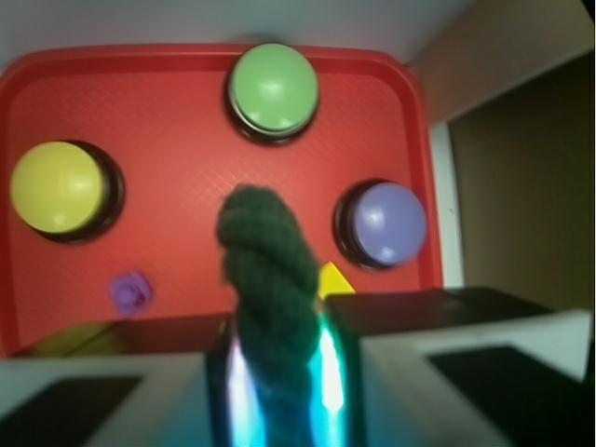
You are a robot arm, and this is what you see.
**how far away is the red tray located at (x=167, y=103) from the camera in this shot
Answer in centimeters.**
About 27.1cm.

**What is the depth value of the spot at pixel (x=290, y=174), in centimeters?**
About 28.7cm.

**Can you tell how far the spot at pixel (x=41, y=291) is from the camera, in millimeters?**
About 247mm.

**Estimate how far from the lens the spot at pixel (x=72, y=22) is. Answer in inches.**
About 8.8in.

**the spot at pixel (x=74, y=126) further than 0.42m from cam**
No.

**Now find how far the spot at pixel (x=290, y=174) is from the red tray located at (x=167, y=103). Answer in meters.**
About 0.128m.

